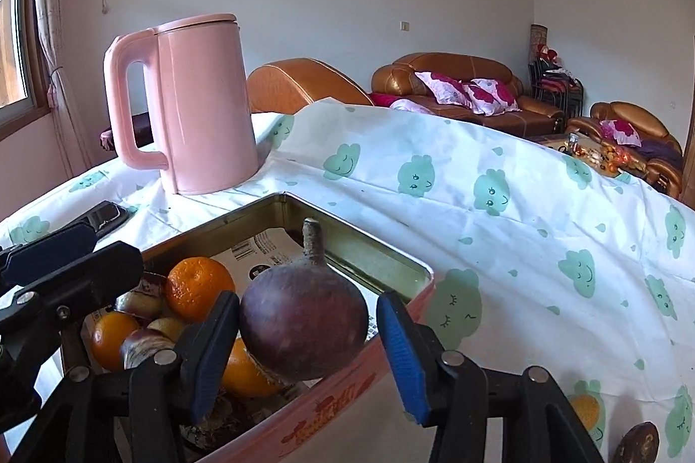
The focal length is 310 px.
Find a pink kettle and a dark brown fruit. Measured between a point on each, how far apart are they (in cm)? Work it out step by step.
Pink kettle: at (195, 81), depth ~ 30.6 cm
Dark brown fruit: at (303, 316), depth ~ 9.4 cm
Gap in the image plane ~ 22.2 cm
Depth gap = 30.6 - 9.4 = 21.2 cm
Distance = sqrt(gap in the image plane**2 + depth gap**2) = sqrt(22.2**2 + 21.2**2) = 30.7 cm
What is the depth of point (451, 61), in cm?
244.5
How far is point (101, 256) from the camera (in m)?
0.093
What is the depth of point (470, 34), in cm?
260.4
